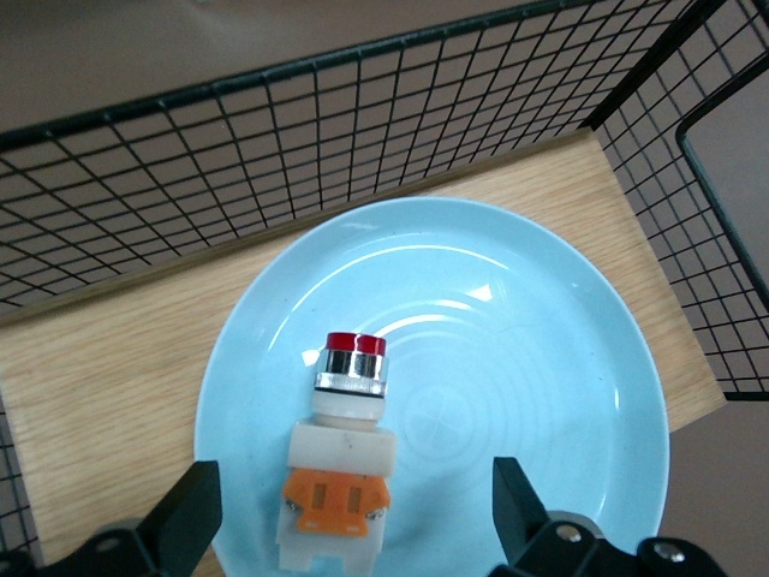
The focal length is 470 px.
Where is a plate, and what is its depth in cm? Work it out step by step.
Position in the image: (519, 355)
Edge pixels: (202, 388), (659, 385)
Size in the image = sqrt((659 - 202)**2 + (388 - 385)**2) = 457 px
True size ~ 19.1 cm
Distance from the camera = focal length * true size / size in the image = 470 * 19.1 / 457 = 19.6 cm
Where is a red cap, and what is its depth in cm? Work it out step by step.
Position in the image: (340, 341)
Edge pixels: (326, 339), (385, 346)
Size in the image = sqrt((385 - 326)**2 + (346 - 339)**2) = 59 px
True size ~ 2.4 cm
Distance from the camera = focal length * true size / size in the image = 470 * 2.4 / 59 = 19.1 cm
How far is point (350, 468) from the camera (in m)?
0.169
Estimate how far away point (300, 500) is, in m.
0.163
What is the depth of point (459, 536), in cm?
19.0
